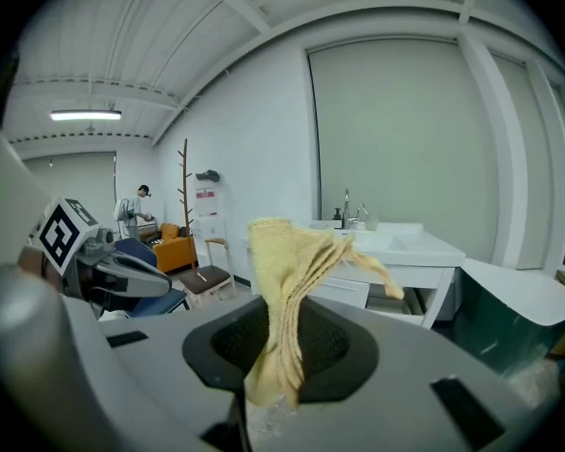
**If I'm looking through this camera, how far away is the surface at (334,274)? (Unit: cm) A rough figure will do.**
Close to 59 cm.

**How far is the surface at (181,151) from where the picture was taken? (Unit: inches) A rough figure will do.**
Around 79 in.

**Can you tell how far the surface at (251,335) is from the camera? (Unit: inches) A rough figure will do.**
About 3 in from the camera.

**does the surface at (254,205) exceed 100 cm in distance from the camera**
Yes

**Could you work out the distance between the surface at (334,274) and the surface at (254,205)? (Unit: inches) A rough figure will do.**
They're about 40 in apart.

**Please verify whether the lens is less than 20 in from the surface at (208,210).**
No

